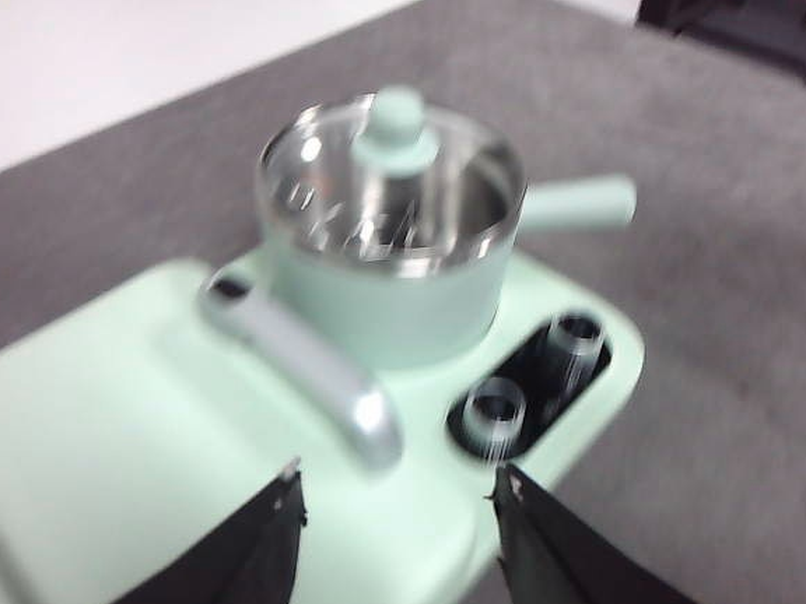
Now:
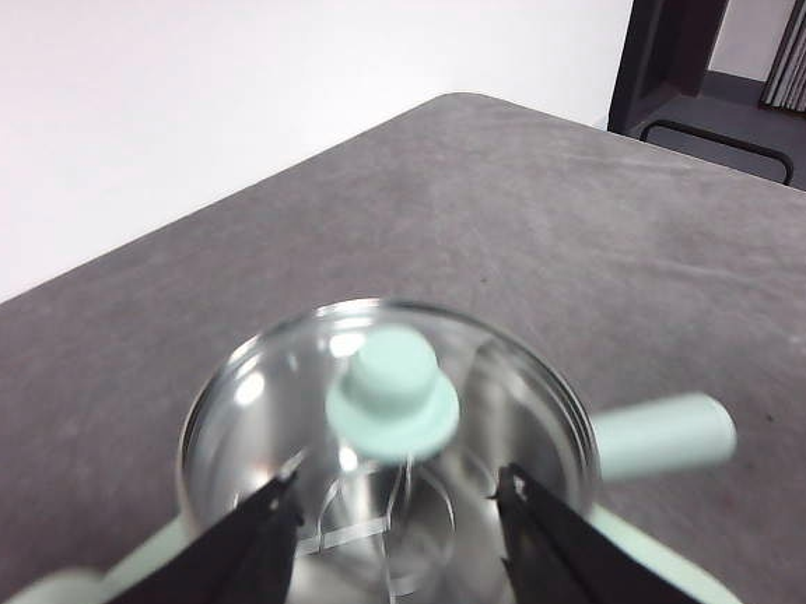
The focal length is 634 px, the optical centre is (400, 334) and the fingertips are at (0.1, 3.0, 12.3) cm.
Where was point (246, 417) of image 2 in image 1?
[308, 171]
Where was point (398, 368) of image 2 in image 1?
[398, 113]
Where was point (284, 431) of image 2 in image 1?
[329, 190]
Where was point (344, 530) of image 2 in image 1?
[361, 247]
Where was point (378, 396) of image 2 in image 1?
[384, 130]
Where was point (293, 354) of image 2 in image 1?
[338, 131]
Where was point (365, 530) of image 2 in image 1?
[375, 247]
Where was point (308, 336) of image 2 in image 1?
[349, 118]
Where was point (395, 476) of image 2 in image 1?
[396, 228]
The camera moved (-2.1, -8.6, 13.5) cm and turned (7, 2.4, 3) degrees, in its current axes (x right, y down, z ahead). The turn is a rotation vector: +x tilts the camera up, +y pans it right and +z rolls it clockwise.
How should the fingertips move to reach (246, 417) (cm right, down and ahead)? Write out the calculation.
Match in image 1: (308, 171)
Lens distortion: small
With the camera's turn undone = (308, 171) rotated by (-7, -2.4, -3) degrees = (277, 256)
Disparity in y = 256 - 417 = -161 px
Pixels from centre = 256 - 334 = -78 px
Depth = (focal length · move down - pixels from centre · move ahead) / disparity = (634 · (-8.6) - (-78) · 13.5) / (-161) = (-5452.4 - (-1053)) / (-161) = -4399.4 / (-161) = 27.3 cm
Right of the camera = (x - centre x) · depth / focal length = (246 - 400) · 27.3 / 634 = -6.6 cm
Down from the camera = (y - centre y) · depth / focal length = (417 - 334) · 27.3 / 634 = 3.6 cm
Offset = (right, down, depth) - fingertips = (-6.6, 3.6, 27.3) - (0.1, 3.0, 12.3) = (-6.7, 0.6, 15.0) cm
Between the fingers? no
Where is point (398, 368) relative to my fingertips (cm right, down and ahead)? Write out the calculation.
Match in image 1: (398, 113)
Lens distortion: small
With the camera's turn undone = (398, 113) rotated by (-7, -2.4, -3) degrees = (363, 198)
Disparity in y = 198 - 368 = -170 px
Pixels from centre = 198 - 334 = -136 px
Depth = (focal length · move down - pixels from centre · move ahead) / disparity = (634 · (-8.6) - (-136) · 13.5) / (-170) = (-5452.4 - (-1836)) / (-170) = -3616.4 / (-170) = 21.3 cm
Right of the camera = (x - centre x) · depth / focal length = (398 - 400) · 21.3 / 634 = -0.1 cm
Down from the camera = (y - centre y) · depth / focal length = (368 - 334) · 21.3 / 634 = 1.1 cm
Offset = (right, down, depth) - fingertips = (-0.1, 1.1, 21.3) - (0.1, 3.0, 12.3) = (-0.2, -1.9, 9.0) cm
Between the fingers? no
